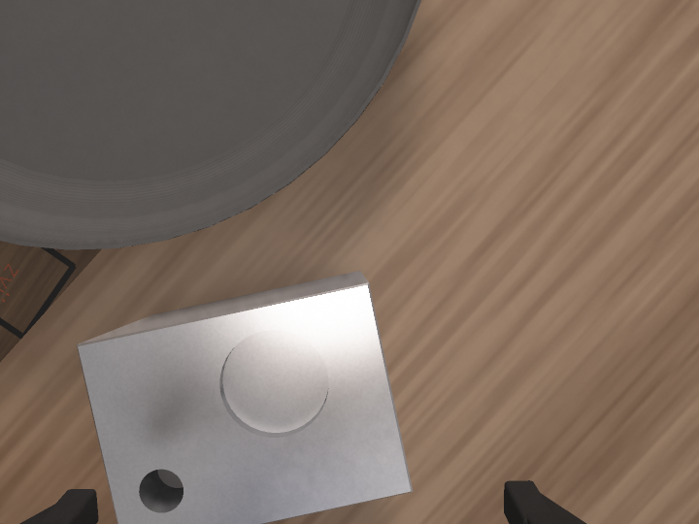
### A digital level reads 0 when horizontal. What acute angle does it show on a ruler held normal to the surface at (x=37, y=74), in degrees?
Approximately 90°

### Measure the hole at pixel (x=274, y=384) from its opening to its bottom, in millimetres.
Approximately 4 mm

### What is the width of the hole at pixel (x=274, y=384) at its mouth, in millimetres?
Approximately 27 mm

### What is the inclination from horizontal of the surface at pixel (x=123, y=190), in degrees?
Approximately 20°

